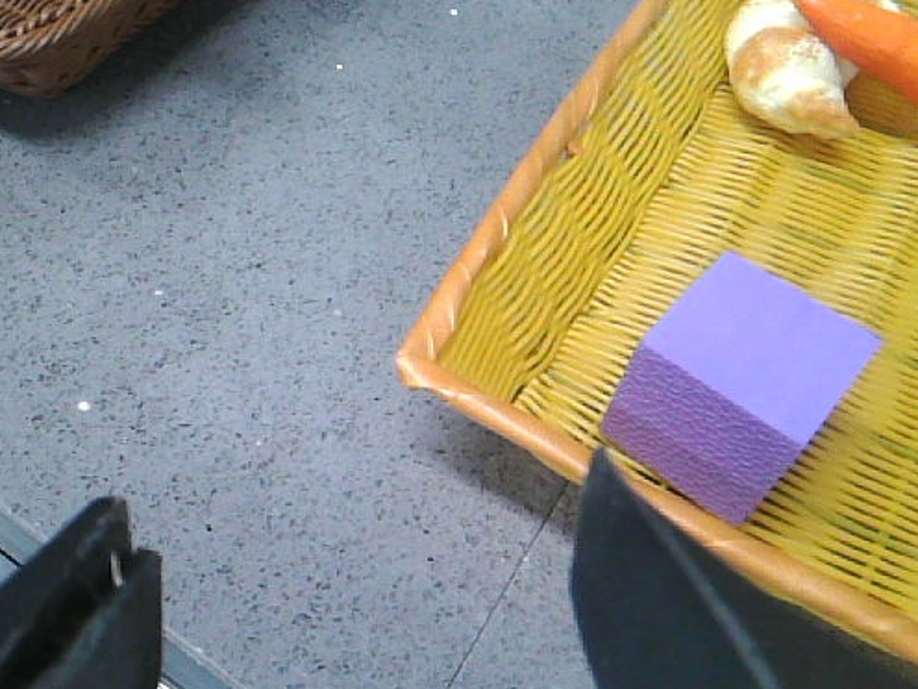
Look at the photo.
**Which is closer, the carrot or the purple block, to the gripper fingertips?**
The purple block.

